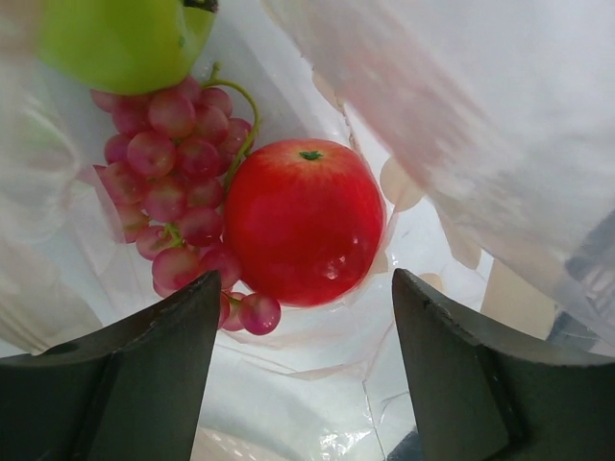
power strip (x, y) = Not in the image.
the red apple depth = 15.0 centimetres.
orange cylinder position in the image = No orange cylinder in view.
the spot at (241, 386) depth (from camera) = 24.1 centimetres.
Distance (the spot at (119, 396), the spot at (171, 55)) = 10.7 centimetres.
